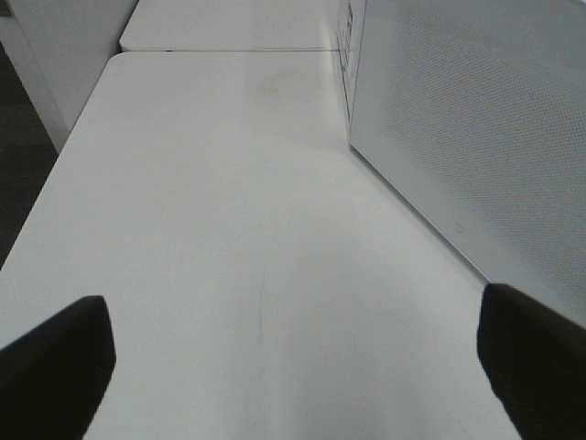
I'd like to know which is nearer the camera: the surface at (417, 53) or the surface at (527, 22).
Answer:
the surface at (527, 22)
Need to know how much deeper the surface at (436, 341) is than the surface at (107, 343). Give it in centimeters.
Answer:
26.7 cm
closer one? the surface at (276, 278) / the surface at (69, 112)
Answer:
the surface at (276, 278)
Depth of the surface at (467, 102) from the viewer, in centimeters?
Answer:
35.5 cm
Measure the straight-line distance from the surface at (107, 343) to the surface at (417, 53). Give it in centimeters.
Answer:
34.8 cm
